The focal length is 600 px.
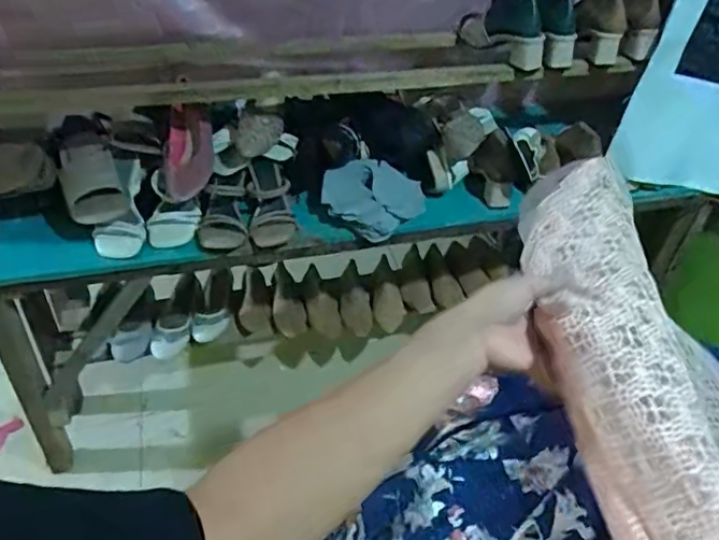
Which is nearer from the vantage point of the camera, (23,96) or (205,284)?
(23,96)

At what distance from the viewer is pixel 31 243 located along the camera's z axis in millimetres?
1090

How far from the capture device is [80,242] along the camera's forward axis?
1.092m

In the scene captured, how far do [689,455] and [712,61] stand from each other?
1050 millimetres

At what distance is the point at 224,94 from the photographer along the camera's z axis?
1032mm

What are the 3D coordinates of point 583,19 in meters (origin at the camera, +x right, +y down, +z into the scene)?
(0.419, -0.469, 1.109)

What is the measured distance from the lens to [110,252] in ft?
3.602

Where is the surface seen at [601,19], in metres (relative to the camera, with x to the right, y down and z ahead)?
(0.448, -0.463, 1.093)

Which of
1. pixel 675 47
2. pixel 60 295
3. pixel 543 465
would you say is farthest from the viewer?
pixel 60 295

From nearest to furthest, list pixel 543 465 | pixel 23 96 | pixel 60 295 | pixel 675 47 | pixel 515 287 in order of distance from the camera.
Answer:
pixel 515 287, pixel 543 465, pixel 23 96, pixel 675 47, pixel 60 295

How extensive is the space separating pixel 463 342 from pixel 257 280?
1.235 metres

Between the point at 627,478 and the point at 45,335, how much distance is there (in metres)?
1.295

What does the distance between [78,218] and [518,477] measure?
0.821 metres

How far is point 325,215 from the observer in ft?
3.759

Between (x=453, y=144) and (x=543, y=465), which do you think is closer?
(x=543, y=465)

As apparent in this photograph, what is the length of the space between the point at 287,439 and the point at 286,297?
1.155 metres

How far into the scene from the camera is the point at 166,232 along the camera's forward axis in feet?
3.682

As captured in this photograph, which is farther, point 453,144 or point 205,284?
point 205,284

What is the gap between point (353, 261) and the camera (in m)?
1.606

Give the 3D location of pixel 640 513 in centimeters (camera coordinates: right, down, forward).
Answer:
(17.5, 15.2, 36.6)

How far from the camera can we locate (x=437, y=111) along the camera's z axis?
1306 mm

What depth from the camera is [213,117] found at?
1193 mm

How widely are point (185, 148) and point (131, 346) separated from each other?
20.24 inches
